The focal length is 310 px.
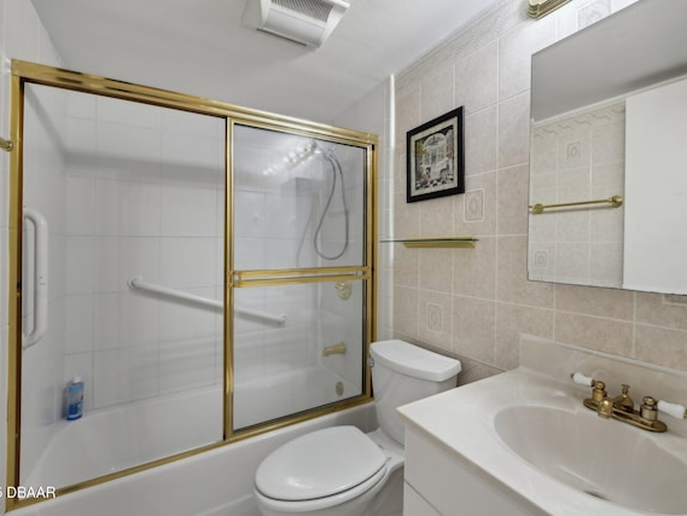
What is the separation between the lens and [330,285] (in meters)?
1.75

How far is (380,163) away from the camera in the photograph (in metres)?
1.81

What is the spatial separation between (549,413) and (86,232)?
90.4 inches

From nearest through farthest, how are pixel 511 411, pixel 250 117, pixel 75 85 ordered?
pixel 511 411 < pixel 75 85 < pixel 250 117

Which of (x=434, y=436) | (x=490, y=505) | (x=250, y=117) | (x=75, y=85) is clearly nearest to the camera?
(x=490, y=505)

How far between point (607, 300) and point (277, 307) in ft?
4.50

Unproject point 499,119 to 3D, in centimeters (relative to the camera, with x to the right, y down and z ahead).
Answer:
(60, -53, 118)

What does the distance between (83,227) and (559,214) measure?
2.29 metres

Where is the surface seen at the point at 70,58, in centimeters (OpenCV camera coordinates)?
(-135, -99, 154)

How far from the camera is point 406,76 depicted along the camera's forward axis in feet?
5.37

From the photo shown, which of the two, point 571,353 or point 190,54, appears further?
point 190,54

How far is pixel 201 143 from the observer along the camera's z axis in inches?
79.7

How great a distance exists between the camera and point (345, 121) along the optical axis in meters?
2.15

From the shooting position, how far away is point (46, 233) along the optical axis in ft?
3.51

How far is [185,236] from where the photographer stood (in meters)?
2.01

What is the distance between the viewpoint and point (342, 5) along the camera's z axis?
1.17 meters

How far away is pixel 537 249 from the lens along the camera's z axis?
3.39 ft

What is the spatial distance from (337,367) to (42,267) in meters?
1.38

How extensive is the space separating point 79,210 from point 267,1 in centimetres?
150

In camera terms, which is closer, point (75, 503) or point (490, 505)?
point (490, 505)

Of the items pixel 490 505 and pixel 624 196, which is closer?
pixel 490 505

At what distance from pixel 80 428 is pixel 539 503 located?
213 cm

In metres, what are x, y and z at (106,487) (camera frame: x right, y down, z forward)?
(-0.89, 0.87, 1.17)
